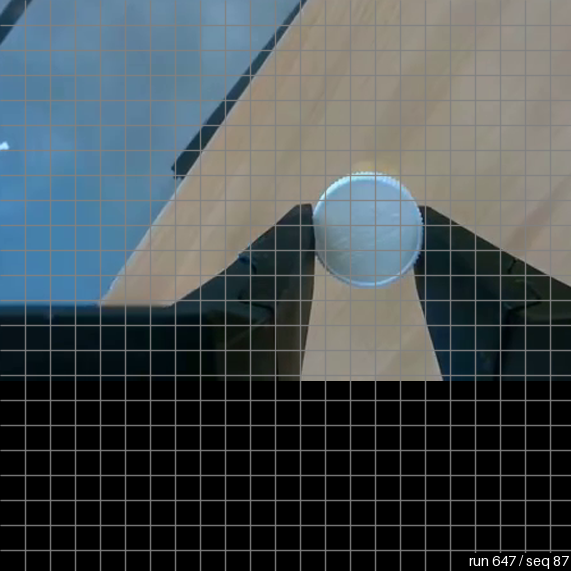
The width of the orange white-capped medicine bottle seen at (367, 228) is 1.0 in.
